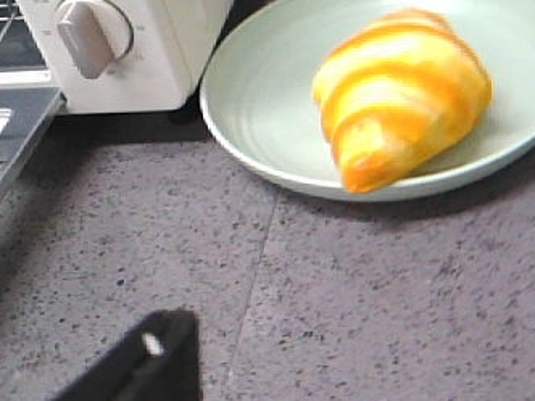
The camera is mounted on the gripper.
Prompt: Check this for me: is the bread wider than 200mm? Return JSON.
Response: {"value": false}

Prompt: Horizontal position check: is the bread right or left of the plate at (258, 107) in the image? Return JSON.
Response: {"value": "right"}

